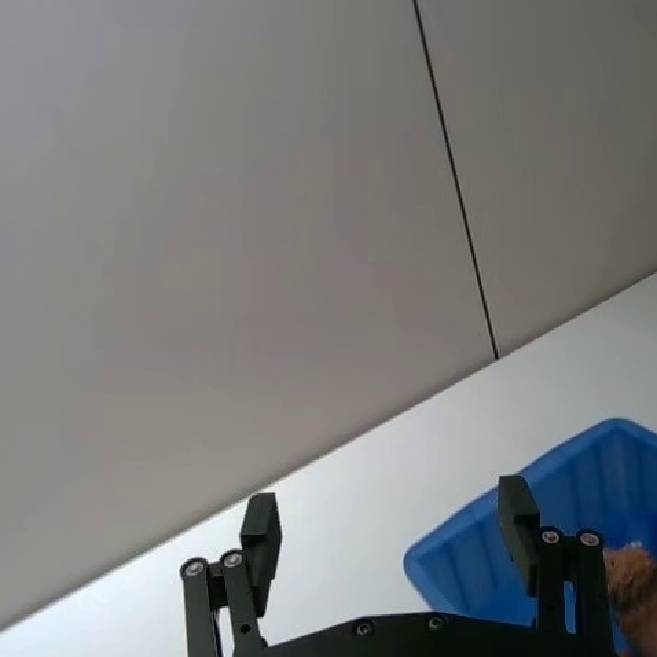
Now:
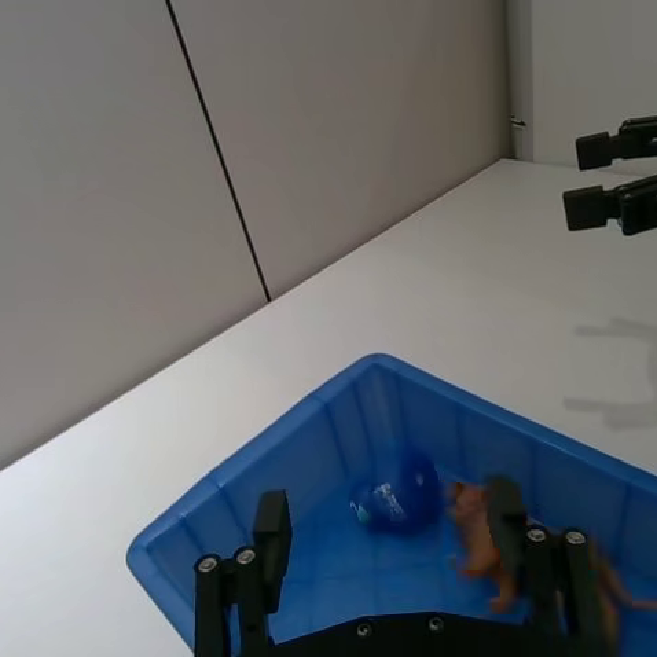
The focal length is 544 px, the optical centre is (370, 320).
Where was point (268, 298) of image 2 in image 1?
[496, 356]
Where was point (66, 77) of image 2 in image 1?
[359, 172]
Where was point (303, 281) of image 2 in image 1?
[529, 340]
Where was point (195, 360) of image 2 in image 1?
[433, 406]
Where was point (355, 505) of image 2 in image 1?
hidden
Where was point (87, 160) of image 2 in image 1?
[366, 235]
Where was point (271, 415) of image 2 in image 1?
[504, 464]
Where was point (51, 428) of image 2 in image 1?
[316, 450]
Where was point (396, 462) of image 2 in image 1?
[639, 524]
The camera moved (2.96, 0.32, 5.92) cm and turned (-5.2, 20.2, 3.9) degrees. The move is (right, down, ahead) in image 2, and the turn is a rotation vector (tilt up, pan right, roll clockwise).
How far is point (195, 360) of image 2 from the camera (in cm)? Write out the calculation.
In image 1: (433, 406)
Lens distortion: small
Corrected for the turn = (433, 406) rotated by (5.2, -20.2, -3.9) degrees = (243, 359)
Parallax in x = 243 - 195 = 48 px
Pixels from centre = 243 - 370 = -127 px
Depth = (focal length * move right - pixels from centre * move ahead) / parallax = (544 * 2.96 - (-127) * 5.92) / 48 = (1610.24 - (-751.84)) / 48 = 2362.08 / 48 = 49.2 cm
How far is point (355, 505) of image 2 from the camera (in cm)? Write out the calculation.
In image 1: hidden, so can't triangulate
Depth: about 30.6 cm
